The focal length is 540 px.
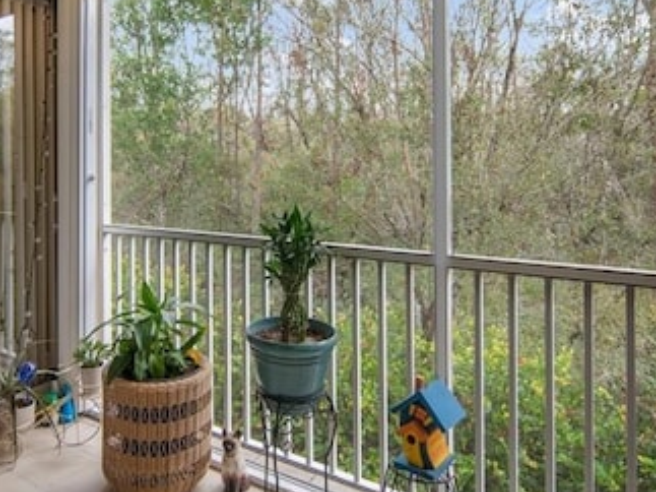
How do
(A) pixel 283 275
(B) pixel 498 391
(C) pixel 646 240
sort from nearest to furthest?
(A) pixel 283 275 < (C) pixel 646 240 < (B) pixel 498 391

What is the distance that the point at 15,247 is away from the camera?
2733 mm

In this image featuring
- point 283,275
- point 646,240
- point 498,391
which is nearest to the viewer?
point 283,275

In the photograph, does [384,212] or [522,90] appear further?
[384,212]

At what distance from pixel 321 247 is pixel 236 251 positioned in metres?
0.95

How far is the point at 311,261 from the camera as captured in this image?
6.72 feet

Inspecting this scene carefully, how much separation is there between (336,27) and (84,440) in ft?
8.87

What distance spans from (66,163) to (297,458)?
1.91 m

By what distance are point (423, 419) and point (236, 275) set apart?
1.45 m

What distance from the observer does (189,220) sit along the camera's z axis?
3.61 metres

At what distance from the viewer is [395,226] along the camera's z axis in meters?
3.36

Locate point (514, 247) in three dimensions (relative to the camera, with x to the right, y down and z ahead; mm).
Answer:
(917, -13, 2938)

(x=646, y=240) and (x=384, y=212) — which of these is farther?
(x=384, y=212)

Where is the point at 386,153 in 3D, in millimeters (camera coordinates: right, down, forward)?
(326, -563, 3266)

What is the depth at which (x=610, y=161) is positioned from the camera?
2.61 m

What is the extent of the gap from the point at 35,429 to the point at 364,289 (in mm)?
2002

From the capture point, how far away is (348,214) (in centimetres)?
338

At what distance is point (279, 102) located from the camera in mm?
3363

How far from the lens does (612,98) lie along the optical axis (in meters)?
2.58

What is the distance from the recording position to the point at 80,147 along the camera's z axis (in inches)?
107

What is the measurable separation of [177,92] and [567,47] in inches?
90.4

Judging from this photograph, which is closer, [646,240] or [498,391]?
[646,240]

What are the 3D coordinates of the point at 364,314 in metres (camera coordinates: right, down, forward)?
(0.19, 0.39, 3.35)
